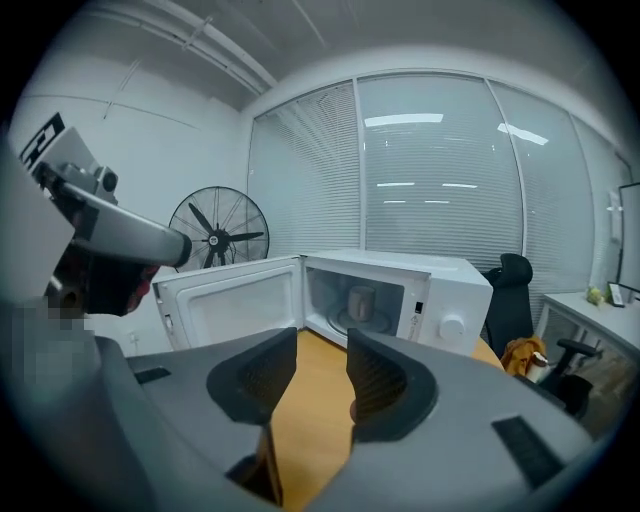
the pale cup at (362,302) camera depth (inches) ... 16.4
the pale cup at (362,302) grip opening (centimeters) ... 7.7
